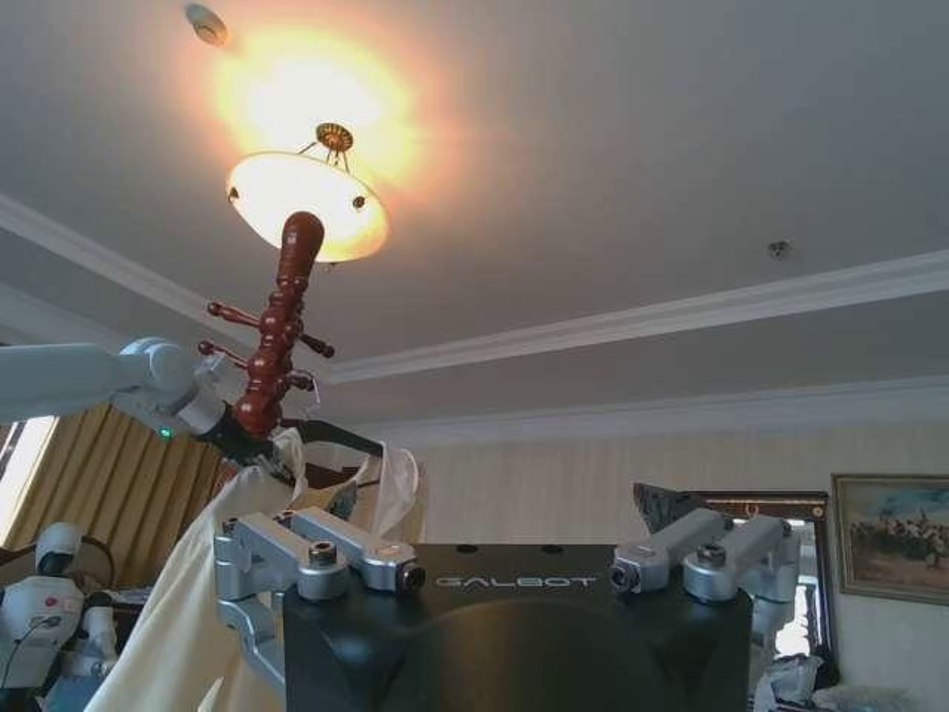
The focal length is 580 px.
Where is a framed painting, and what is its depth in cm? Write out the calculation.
Position in the image: (891, 515)
Edge pixels: (891, 476), (891, 597)
Apparent size = 597 - 476 = 121 px
Physical size: about 59.0 cm
Depth = focal length * physical size / apparent size = 580 * 59.0 / 121 = 282.8 cm
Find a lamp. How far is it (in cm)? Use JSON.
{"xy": [272, 186], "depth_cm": 191.2}
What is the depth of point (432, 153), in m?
2.236
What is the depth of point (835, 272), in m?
2.526
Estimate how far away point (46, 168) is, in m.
2.683
